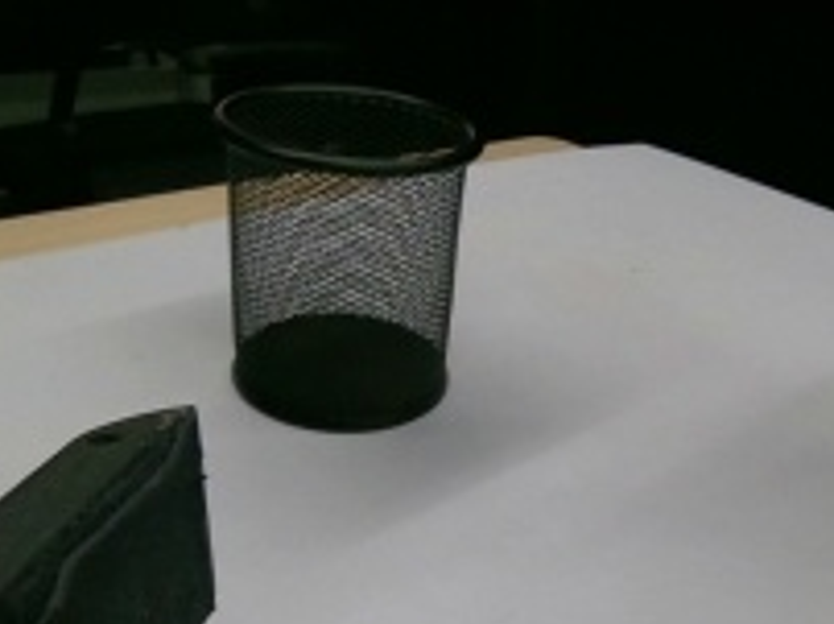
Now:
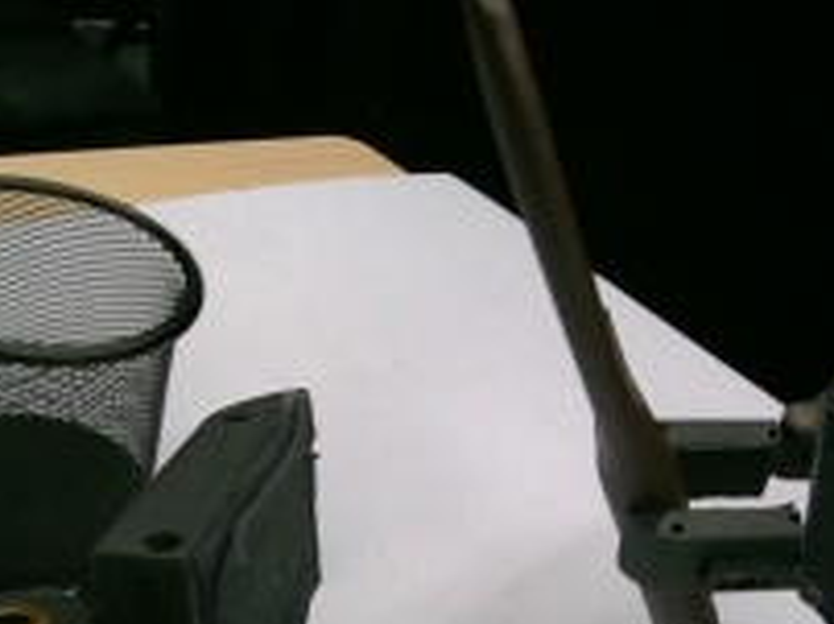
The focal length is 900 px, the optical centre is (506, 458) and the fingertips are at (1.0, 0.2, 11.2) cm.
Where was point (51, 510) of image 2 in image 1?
[371, 367]
